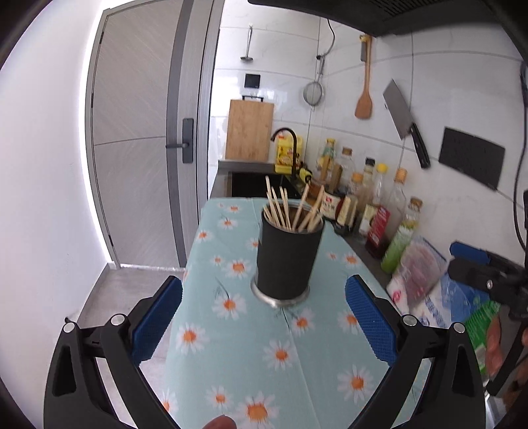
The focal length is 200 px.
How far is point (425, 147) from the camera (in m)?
0.366
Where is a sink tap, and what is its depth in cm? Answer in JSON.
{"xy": [284, 128], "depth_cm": 95.7}
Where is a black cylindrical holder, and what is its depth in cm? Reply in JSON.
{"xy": [286, 253], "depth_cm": 30.6}
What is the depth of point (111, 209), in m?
1.199
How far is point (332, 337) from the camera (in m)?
0.297
